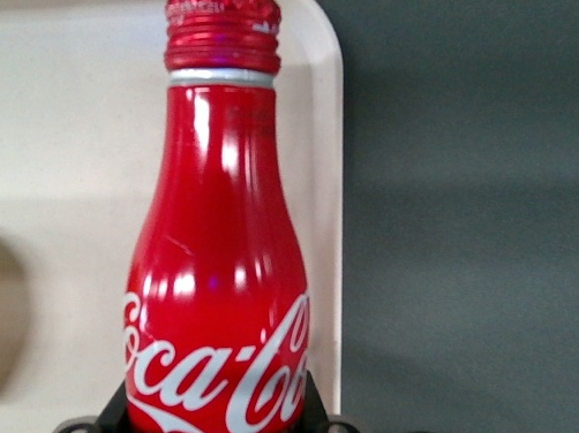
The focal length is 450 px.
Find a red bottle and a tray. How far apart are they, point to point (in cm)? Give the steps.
Red bottle: at (217, 299), depth ~ 9.8 cm
Tray: at (17, 96), depth ~ 17.3 cm
Gap across the image ~ 10.8 cm
Depth gap = 17.3 - 9.8 = 7.5 cm
Distance = sqrt(gap across the image**2 + depth gap**2) = sqrt(10.8**2 + 7.5**2) = 13.1 cm
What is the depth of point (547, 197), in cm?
16.8
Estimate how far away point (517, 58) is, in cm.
16.2
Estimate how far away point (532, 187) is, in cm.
16.8
